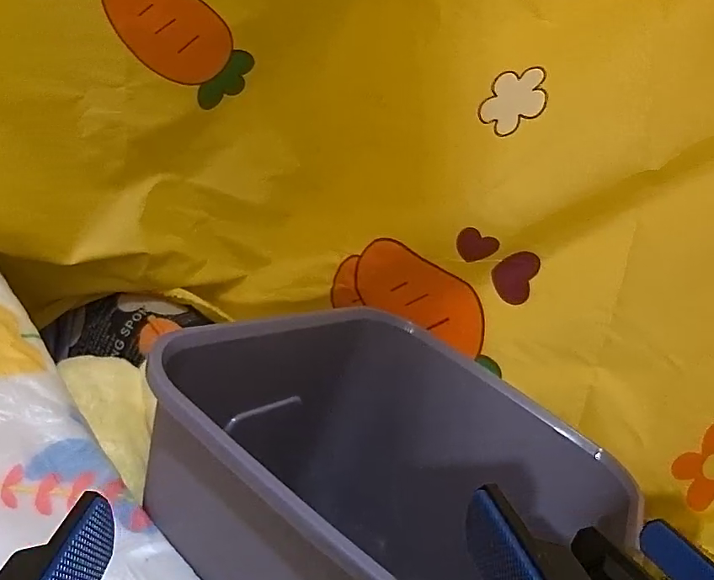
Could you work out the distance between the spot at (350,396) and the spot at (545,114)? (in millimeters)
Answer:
276 millimeters
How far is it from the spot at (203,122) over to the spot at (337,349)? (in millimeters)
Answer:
262 millimeters
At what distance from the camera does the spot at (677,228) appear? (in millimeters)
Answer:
353 millimeters
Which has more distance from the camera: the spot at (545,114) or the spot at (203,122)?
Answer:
The spot at (203,122)
